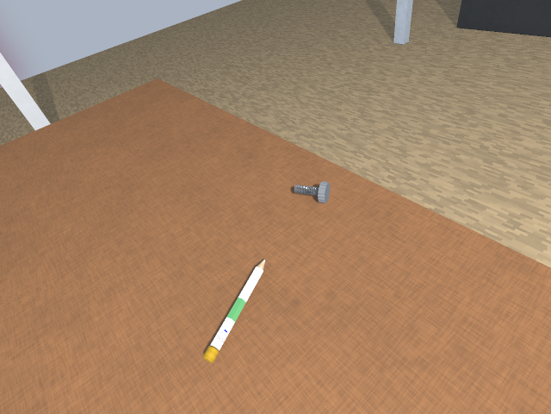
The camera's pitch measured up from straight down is 48 degrees.
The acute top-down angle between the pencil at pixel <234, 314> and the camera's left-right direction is 65 degrees.
